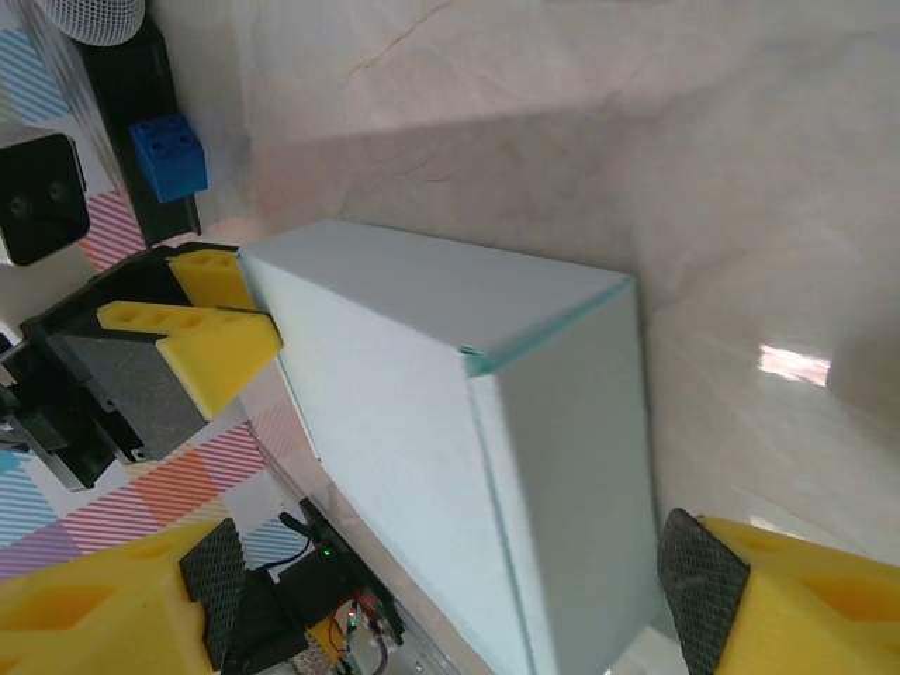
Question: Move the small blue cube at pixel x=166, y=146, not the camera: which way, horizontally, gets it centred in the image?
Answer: Right

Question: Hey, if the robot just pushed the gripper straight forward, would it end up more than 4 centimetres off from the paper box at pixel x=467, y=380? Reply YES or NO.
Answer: NO

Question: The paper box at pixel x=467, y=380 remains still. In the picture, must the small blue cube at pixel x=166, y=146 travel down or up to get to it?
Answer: Down

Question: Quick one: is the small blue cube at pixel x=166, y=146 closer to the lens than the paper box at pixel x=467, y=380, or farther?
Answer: Farther

